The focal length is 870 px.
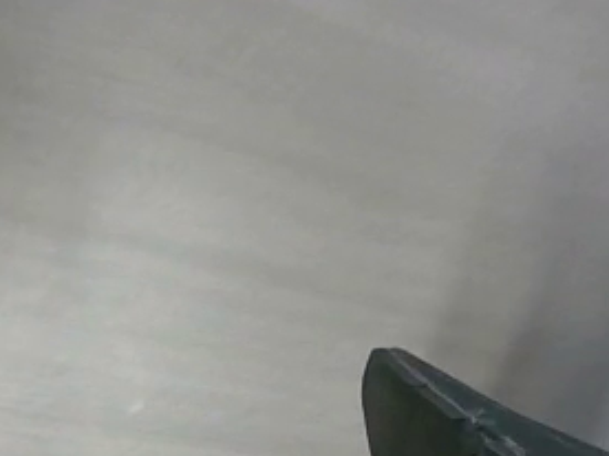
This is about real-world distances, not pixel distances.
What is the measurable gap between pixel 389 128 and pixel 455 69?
0.116ft

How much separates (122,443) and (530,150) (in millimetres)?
198

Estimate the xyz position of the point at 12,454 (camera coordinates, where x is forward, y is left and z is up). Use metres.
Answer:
(0.278, 0.098, -0.077)

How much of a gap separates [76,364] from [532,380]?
8.10 inches

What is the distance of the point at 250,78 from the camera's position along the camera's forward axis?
0.973 ft

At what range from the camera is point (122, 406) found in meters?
0.295

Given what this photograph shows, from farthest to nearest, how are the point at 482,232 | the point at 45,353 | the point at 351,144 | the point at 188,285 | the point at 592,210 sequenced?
the point at 592,210, the point at 482,232, the point at 351,144, the point at 188,285, the point at 45,353

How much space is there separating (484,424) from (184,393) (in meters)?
0.209

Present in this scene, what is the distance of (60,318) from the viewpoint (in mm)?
278

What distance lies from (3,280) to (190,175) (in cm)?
7.2

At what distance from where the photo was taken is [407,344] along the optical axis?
13.91 inches

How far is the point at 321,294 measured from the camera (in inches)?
12.92

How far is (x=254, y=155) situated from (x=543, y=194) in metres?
0.134

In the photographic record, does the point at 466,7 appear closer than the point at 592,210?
Yes

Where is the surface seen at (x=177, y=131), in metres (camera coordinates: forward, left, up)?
(0.287, 0.042, 0.032)

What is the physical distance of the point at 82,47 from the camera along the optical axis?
0.871 ft

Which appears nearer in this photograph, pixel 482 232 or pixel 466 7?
pixel 466 7

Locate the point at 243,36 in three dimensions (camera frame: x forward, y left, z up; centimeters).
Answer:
(29.3, 2.1, 6.4)

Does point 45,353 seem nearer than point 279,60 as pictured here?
Yes

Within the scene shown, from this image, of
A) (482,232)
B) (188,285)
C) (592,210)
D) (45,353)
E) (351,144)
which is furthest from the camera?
(592,210)

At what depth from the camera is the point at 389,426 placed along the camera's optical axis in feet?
0.458

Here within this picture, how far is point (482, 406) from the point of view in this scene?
4.68 inches

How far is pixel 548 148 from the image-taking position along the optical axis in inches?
14.56
